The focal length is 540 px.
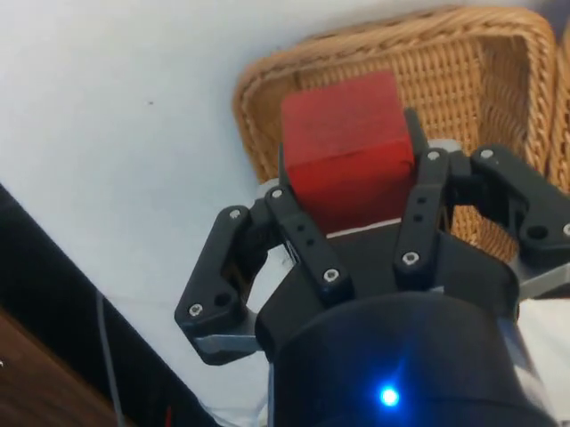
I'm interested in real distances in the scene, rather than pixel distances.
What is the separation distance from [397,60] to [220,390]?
60.0cm

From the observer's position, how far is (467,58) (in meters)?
0.38

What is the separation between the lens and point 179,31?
0.38m

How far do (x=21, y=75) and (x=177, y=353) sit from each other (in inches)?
17.34

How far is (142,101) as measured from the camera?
0.43 m

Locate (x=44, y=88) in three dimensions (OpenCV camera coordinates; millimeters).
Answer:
(-188, -105, 426)

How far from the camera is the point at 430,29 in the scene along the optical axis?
30.9 cm

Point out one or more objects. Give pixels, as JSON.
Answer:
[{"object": "cube", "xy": [348, 148]}]

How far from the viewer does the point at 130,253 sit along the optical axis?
578 millimetres

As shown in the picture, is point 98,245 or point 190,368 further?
point 190,368

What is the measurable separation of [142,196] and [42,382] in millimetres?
561

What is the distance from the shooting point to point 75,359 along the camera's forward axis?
921 mm

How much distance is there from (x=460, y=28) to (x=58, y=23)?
0.889ft

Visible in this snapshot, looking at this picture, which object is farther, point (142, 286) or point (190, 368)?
point (190, 368)

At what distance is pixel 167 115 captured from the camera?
438mm

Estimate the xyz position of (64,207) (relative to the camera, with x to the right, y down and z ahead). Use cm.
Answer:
(-21.6, -1.5, 52.9)

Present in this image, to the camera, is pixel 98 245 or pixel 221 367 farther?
pixel 221 367

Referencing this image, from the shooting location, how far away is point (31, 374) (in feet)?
2.90
